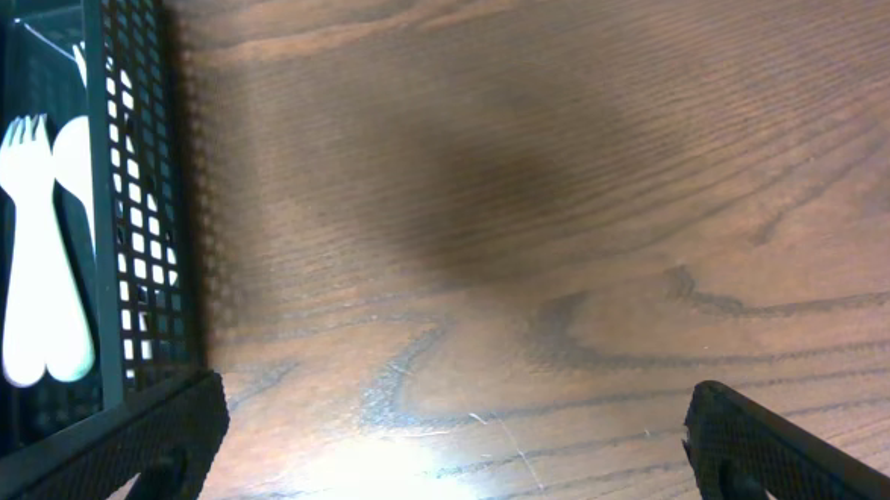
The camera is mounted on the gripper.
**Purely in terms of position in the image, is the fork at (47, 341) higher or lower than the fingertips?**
Higher.

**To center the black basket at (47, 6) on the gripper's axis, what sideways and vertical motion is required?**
Left 25.7 cm and up 7.4 cm.

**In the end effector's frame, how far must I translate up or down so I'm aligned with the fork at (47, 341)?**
Down 8.6 cm.

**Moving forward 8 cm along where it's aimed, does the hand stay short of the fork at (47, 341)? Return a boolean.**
True

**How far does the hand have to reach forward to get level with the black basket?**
26.6 cm.

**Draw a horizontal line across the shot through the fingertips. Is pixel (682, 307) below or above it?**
Above.

